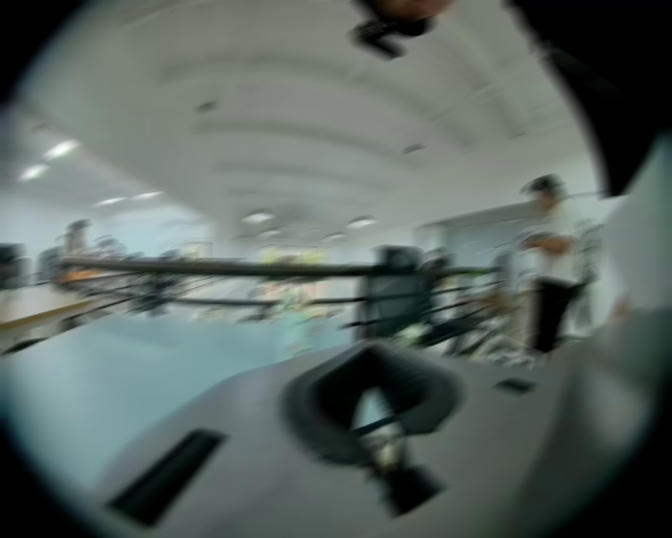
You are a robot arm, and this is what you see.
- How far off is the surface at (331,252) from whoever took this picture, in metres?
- 6.55m
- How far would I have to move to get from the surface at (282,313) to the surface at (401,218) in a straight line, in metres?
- 5.30m
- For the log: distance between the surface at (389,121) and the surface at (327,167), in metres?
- 2.01m
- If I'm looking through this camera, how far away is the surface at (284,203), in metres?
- 5.31m
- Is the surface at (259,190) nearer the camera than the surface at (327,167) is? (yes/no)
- no
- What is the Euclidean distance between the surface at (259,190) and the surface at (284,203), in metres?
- 1.03m
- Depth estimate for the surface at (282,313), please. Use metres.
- 0.36m
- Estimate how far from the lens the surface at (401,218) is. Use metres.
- 4.81m
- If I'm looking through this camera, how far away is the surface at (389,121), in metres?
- 2.33m
